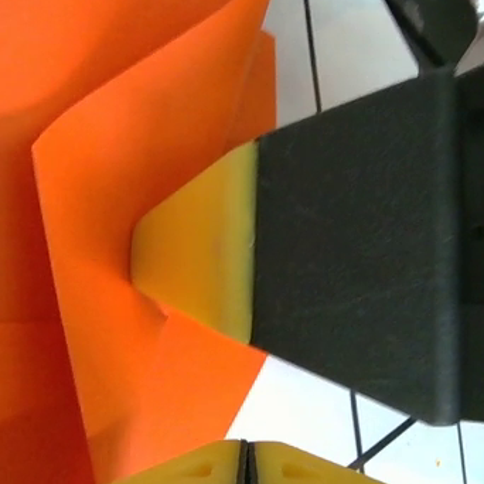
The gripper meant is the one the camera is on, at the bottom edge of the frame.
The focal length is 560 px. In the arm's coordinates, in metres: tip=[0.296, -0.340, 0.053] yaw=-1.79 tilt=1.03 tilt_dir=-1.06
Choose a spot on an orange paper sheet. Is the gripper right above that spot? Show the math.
Orange paper sheet: at (128, 74)
Going straight down, the gripper lands at: (101, 441)
Offset right in the image ≈ -0.001 m
Offset up in the image ≈ 0.081 m
Image right, in the arm's axes = (cos(yaw), sin(yaw)) = (cos(-1.79), sin(-1.79)) = (-0.217, -0.976)
Image up, in the arm's axes = (-sin(yaw), cos(yaw)) = (0.976, -0.217)
Move = offset right × image right + offset up × image up = -0.001 × (-0.217, -0.976) + 0.081 × (0.976, -0.217) = (0.079, -0.017) m
Goal = tip + move = (0.296, -0.340) + (0.079, -0.017) = (0.375, -0.357) m
Length of the move = √(0.079² + (-0.017)²) = 0.081 m
Lined up (within 0.02 m)? 0.081 ≥ 0.02, so no
